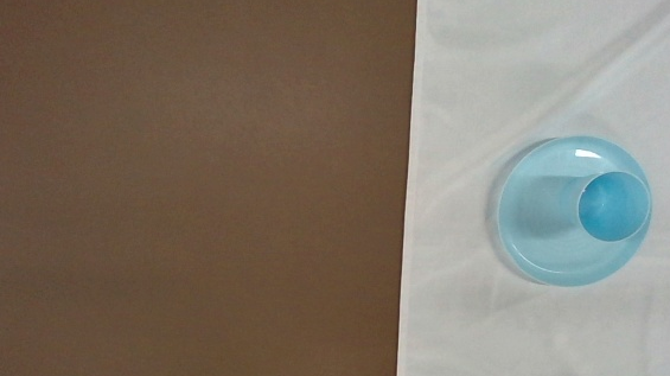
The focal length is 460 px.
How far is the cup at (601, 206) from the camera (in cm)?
49.5
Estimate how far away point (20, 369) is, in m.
0.655
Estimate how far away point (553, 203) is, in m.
0.562
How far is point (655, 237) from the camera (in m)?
0.570
